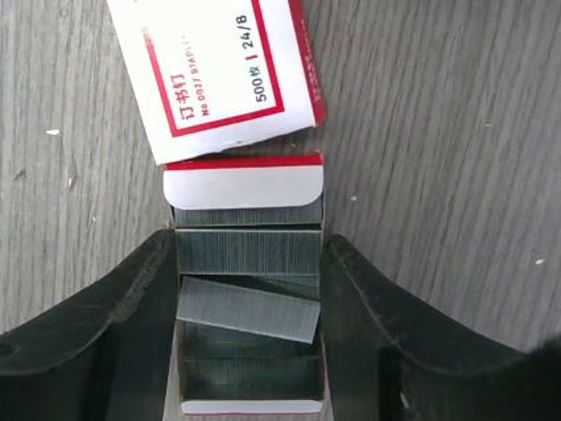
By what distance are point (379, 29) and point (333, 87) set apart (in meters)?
0.02

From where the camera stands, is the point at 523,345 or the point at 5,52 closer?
the point at 5,52

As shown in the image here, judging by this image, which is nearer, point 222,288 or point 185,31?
point 185,31

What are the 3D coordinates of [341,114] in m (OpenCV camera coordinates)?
(0.015, -0.024, 0.141)

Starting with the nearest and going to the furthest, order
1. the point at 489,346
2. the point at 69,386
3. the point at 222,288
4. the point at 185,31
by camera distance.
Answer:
the point at 69,386 < the point at 489,346 < the point at 185,31 < the point at 222,288

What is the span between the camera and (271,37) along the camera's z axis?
0.401 feet

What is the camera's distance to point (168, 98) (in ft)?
0.41

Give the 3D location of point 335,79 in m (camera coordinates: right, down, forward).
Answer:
(0.013, -0.032, 0.138)

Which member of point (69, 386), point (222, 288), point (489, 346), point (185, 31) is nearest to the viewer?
point (69, 386)

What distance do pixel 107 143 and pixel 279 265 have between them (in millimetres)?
53

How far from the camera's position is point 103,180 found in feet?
0.48

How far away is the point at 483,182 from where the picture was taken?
0.483 ft

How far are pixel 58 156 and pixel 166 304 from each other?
0.06 meters

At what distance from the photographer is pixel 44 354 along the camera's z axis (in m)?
0.07

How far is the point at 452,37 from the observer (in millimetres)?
135

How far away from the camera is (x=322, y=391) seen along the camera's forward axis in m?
0.15

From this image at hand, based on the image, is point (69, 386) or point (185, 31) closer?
point (69, 386)

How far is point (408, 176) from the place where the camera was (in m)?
0.15

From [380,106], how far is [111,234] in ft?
0.25

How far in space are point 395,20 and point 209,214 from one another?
0.210 ft

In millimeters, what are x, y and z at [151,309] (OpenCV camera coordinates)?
(-22, 17, 98)

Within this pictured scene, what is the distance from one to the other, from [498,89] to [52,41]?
0.11 m

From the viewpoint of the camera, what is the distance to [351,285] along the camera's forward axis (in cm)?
10.5
